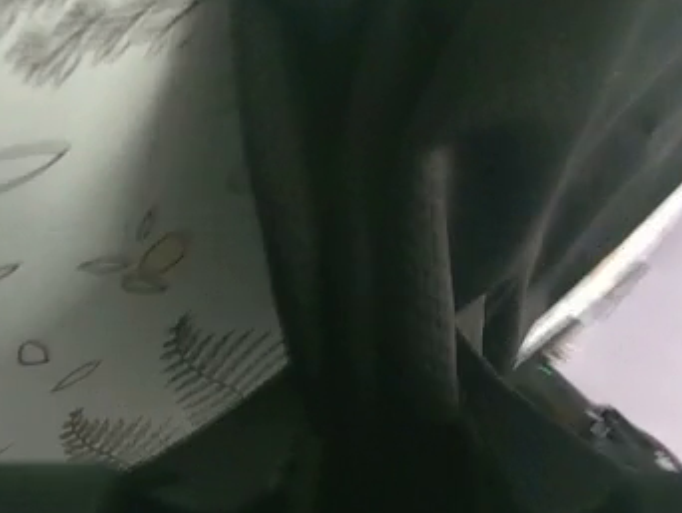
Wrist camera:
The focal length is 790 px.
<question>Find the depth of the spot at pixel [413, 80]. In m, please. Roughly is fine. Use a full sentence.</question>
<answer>The spot at pixel [413, 80] is at a depth of 0.09 m.</answer>
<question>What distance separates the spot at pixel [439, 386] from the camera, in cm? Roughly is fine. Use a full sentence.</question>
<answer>Measured from the camera, the spot at pixel [439, 386] is 9 cm away.</answer>
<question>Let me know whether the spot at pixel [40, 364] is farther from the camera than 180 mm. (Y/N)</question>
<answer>N.</answer>
